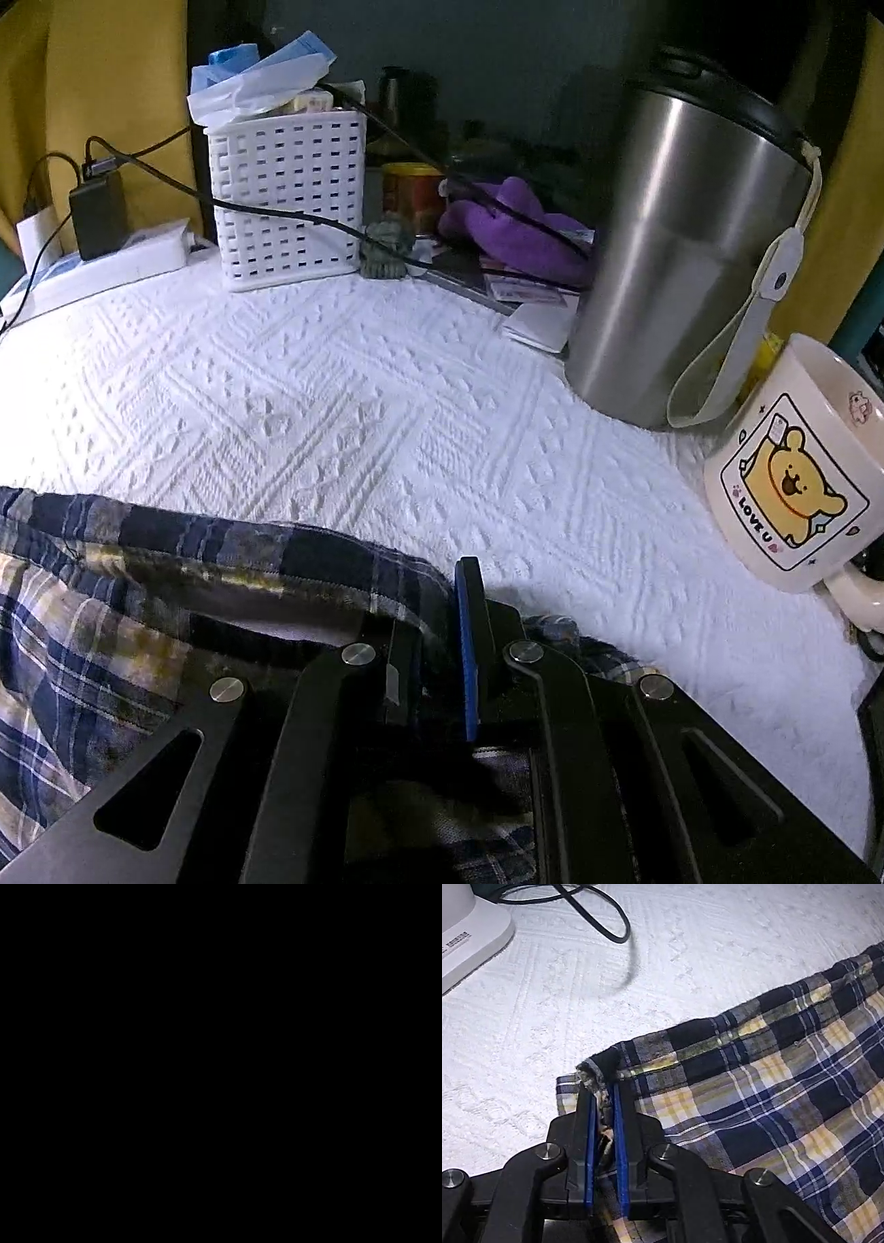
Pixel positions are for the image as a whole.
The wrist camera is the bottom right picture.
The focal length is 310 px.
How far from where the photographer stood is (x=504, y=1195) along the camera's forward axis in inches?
2.38

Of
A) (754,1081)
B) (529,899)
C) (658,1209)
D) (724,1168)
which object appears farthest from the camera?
(529,899)

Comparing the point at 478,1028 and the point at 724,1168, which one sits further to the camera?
the point at 478,1028

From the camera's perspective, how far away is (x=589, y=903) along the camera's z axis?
0.684 feet

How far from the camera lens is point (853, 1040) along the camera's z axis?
0.150 metres

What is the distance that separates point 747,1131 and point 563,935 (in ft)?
0.544

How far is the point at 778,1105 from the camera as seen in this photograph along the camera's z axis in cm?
13.2

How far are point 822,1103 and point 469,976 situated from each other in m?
0.213

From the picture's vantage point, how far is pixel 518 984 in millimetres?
163

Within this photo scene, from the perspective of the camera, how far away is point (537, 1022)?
15.1 cm

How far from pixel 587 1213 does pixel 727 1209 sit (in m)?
0.035

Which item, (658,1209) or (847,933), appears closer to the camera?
(658,1209)

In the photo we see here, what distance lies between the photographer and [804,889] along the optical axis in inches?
9.94

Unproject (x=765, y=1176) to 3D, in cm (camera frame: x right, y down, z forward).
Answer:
(2.9, 3.1, 7.7)

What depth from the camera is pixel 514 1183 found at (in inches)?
2.56

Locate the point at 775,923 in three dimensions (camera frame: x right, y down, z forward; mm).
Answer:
(93, -104, 216)

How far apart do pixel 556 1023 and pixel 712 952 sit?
0.359ft
